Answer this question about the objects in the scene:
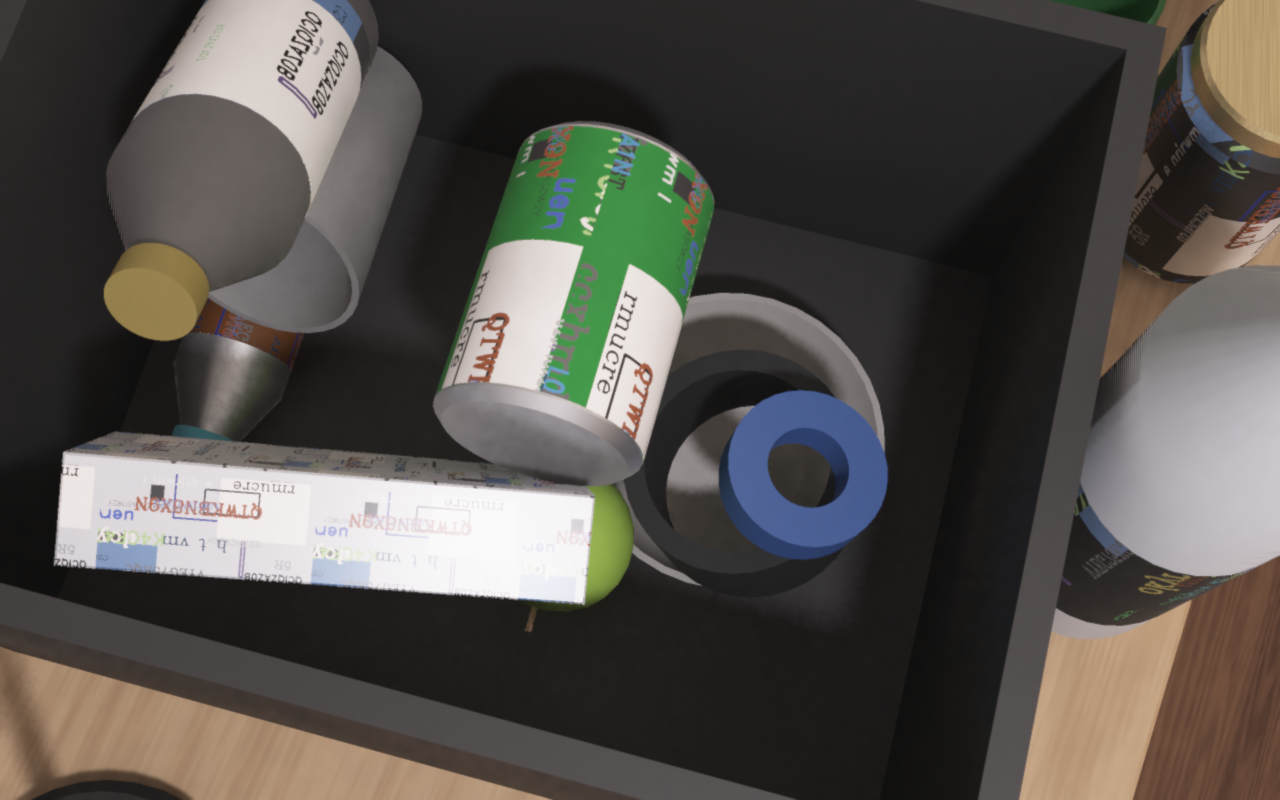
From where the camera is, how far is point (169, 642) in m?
0.49

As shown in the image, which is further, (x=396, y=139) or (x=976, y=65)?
(x=396, y=139)

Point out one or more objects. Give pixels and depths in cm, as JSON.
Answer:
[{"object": "bottle", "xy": [230, 152], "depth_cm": 52.5}]

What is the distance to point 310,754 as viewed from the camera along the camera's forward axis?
0.70 metres

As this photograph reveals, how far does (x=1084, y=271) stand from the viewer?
0.53 metres

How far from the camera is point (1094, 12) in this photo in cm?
55.7

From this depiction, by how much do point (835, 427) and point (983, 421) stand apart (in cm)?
8.9

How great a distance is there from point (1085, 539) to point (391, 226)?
361 mm

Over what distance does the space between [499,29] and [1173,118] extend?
282 mm

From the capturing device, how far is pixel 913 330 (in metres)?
0.75

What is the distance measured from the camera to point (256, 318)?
2.244 ft

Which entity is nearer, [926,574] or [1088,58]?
[1088,58]

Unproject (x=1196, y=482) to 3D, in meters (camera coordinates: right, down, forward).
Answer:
(0.172, 0.026, 0.492)

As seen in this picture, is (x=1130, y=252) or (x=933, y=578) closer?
(x=933, y=578)

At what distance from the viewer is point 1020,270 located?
67.3cm

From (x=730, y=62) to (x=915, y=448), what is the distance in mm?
209

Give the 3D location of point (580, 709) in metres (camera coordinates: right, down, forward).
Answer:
(-0.026, 0.136, 0.701)

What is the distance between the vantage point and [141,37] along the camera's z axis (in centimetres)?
65.4
